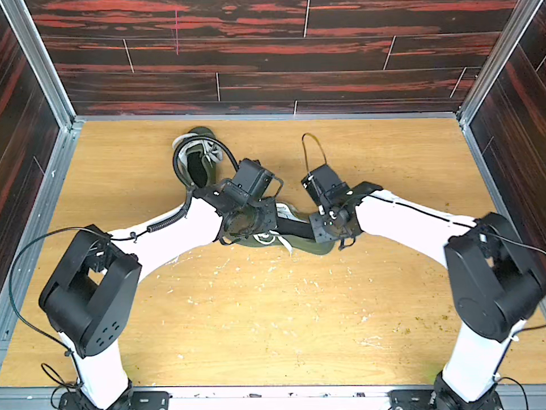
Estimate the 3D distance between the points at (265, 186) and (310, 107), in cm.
56.8
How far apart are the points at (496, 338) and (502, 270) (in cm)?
8.2
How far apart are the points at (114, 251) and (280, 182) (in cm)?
33.3
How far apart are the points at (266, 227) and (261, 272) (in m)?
0.17
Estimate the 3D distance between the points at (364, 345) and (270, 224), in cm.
31.5
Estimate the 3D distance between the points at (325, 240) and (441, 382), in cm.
30.5
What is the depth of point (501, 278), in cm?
50.7
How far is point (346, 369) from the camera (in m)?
0.81
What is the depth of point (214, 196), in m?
0.67
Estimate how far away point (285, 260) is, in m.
0.94
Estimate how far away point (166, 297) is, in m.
0.90
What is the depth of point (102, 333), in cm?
47.2
